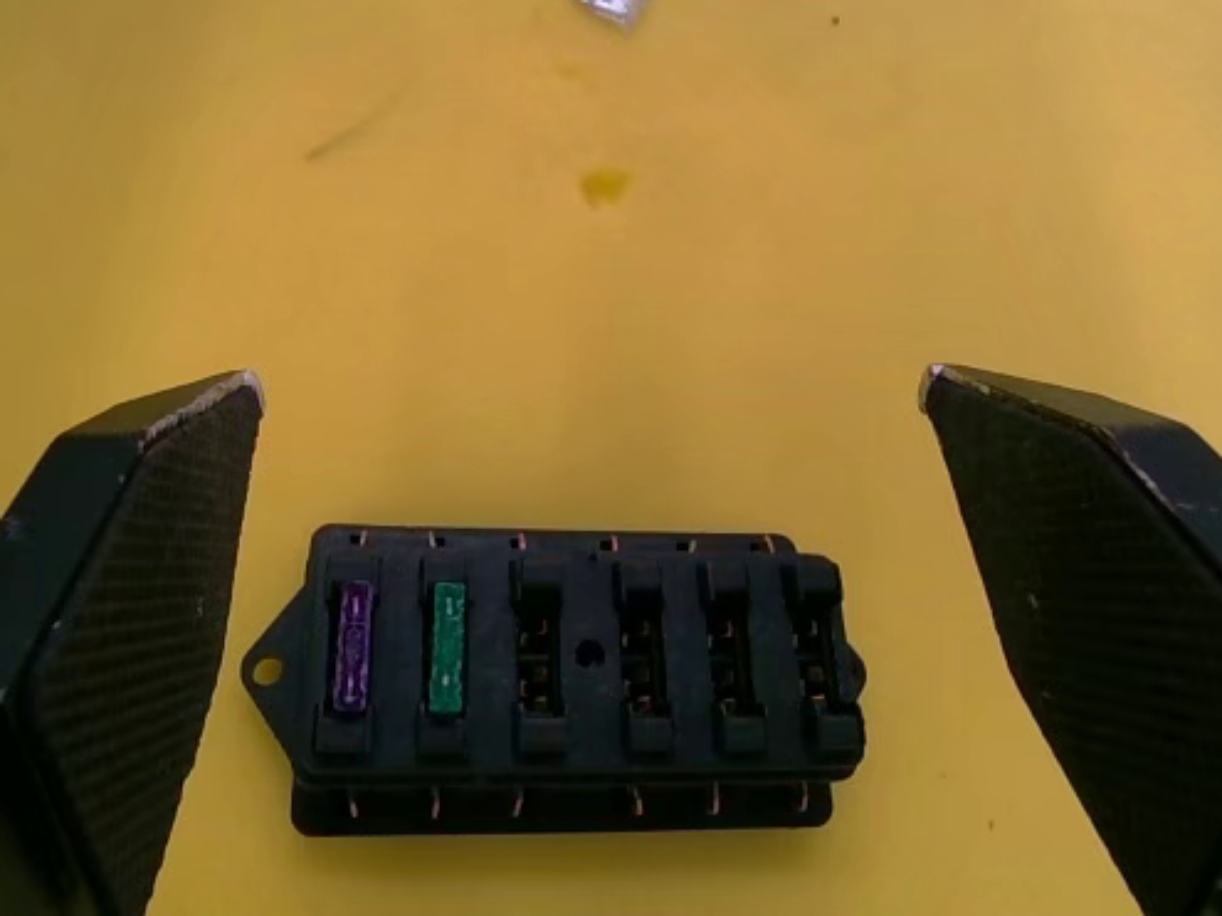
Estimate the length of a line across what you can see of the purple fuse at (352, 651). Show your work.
True span ≈ 2.0 cm
Opposite edges: (350, 712), (356, 582)
Apparent span = √((356 - 350)² + (712 - 582)²) = 130 px
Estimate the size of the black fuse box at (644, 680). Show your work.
True span ≈ 10.6 cm
Opposite edges: (245, 680), (862, 680)
Apparent span = 862 - 245 = 617 px
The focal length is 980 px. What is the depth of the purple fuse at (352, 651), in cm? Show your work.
Depth = focal length × true span / apparent span = 980 × 2.0 / 130 = 15.1 cm
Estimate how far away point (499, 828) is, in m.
0.162
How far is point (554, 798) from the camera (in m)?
0.161
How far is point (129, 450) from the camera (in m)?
0.074
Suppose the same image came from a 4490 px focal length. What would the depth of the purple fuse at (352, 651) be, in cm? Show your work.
Depth = focal length × true span / apparent span = 4490 × 2.0 / 130 = 69.1 cm
